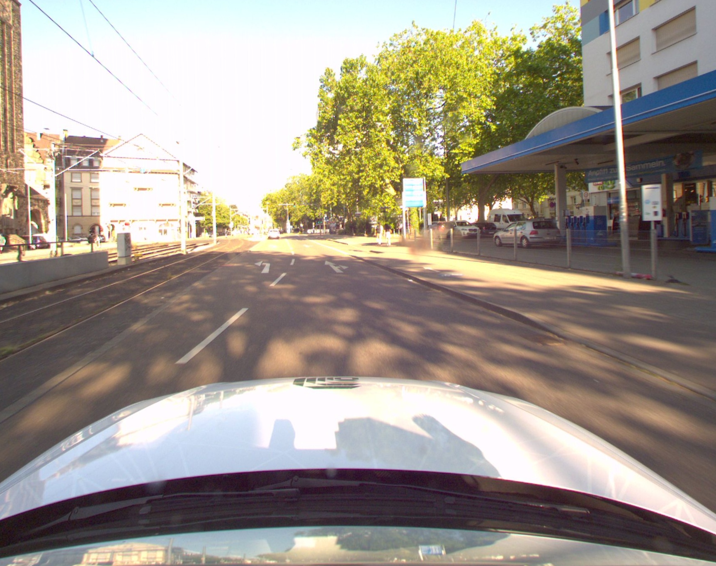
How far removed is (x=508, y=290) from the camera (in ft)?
28.4

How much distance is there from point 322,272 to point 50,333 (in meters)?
8.30

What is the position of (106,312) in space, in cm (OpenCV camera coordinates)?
(-451, 52, 692)

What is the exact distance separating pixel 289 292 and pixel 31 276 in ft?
22.8

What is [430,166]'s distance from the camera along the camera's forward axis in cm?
3765

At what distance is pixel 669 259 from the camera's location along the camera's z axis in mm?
12910

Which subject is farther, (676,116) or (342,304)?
(676,116)

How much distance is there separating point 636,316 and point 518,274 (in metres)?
4.40

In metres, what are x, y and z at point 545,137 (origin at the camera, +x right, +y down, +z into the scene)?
(7.64, -5.97, 16.67)

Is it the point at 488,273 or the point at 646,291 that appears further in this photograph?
the point at 488,273

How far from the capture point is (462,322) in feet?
21.5

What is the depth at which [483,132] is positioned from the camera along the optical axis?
127ft

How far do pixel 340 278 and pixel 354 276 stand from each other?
2.13ft

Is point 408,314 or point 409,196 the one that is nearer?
point 408,314

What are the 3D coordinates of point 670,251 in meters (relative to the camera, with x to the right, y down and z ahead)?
(10.86, -1.19, 15.25)

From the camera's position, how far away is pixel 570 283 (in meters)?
9.25

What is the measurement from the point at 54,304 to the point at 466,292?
8364 mm

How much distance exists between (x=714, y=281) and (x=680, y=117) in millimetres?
7502

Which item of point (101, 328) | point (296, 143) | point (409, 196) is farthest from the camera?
point (296, 143)

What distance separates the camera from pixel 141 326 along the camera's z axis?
5.90 meters

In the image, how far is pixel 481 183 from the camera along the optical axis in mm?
44358

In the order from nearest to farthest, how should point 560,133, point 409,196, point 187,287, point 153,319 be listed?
1. point 153,319
2. point 187,287
3. point 560,133
4. point 409,196

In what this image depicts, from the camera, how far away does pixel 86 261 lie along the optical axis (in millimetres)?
12726
